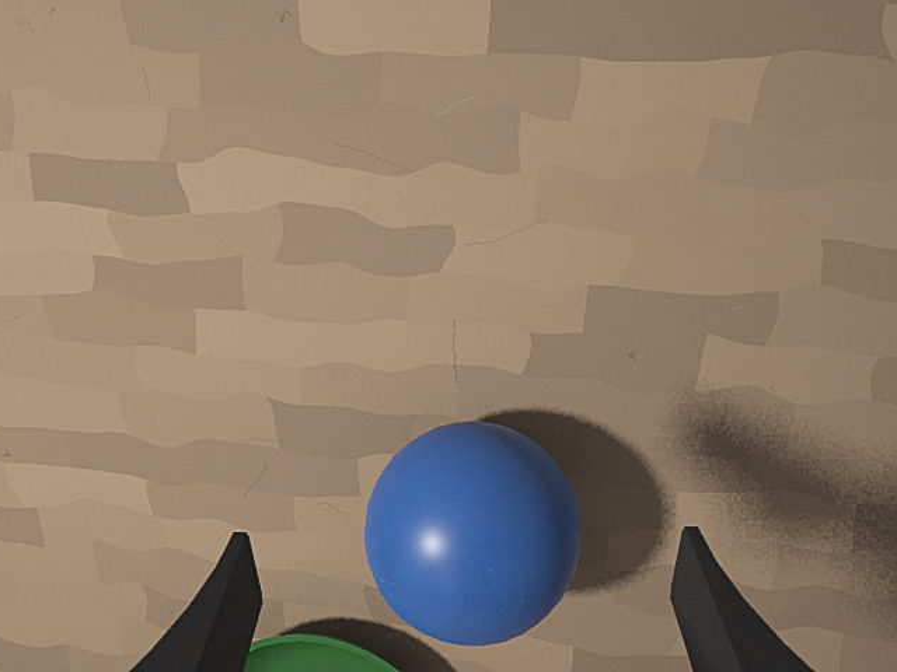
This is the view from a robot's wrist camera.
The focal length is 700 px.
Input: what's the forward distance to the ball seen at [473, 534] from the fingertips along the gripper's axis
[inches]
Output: Close to 2.0 in.
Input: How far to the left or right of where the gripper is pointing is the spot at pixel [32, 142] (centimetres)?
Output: Looks like 14.6 cm to the left.
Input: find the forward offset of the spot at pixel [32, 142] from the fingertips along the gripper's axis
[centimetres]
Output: Approx. 15.7 cm.
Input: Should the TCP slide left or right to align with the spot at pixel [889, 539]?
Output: Right, as far as I can tell.
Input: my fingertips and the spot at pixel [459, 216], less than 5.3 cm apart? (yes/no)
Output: No.
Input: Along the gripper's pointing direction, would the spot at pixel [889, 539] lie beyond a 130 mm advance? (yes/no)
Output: No.
